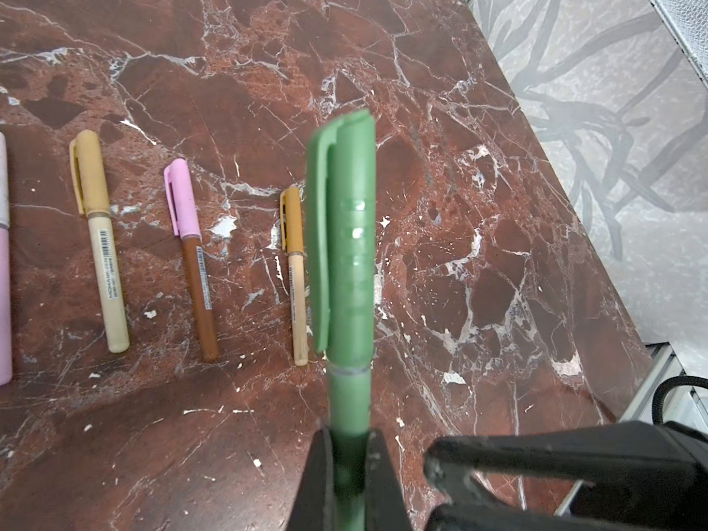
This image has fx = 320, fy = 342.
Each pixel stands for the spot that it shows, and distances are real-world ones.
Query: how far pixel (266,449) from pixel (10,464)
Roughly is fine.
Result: 128 millimeters
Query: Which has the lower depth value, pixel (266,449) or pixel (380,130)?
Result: pixel (266,449)
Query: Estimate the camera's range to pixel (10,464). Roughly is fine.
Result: 162 millimeters
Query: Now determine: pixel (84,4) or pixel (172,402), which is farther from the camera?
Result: pixel (84,4)
